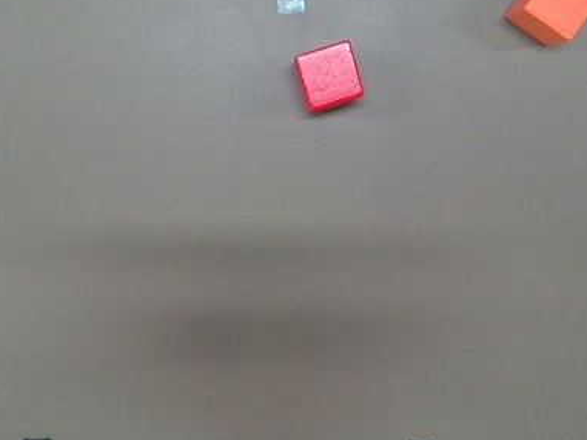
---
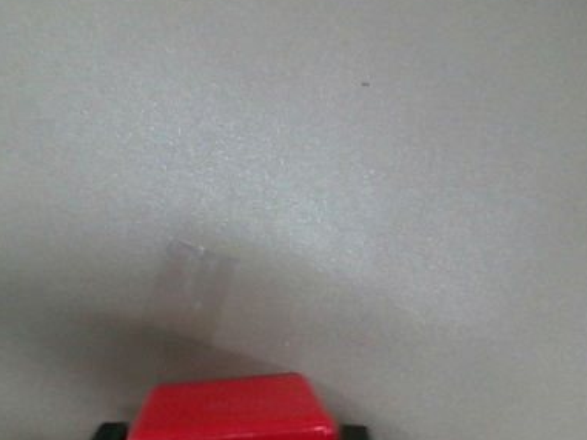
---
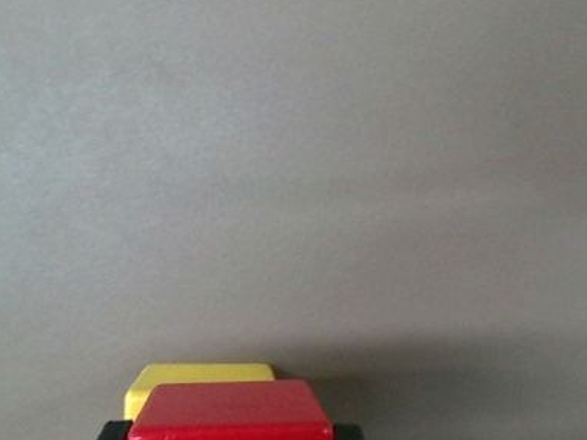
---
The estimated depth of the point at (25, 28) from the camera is 23.7 cm.
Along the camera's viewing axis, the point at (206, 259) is 24.2 cm out.
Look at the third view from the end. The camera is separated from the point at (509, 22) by 55.5 cm.
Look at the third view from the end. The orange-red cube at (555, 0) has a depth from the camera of 50.6 cm.
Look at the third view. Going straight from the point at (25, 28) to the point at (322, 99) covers 12.4 cm.
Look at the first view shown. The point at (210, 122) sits 56.5 cm from the camera.
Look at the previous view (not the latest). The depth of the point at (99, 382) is 18.1 cm.
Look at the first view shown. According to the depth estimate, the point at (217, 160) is 57.2 cm from the camera.
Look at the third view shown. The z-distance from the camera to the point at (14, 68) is 23.6 cm.
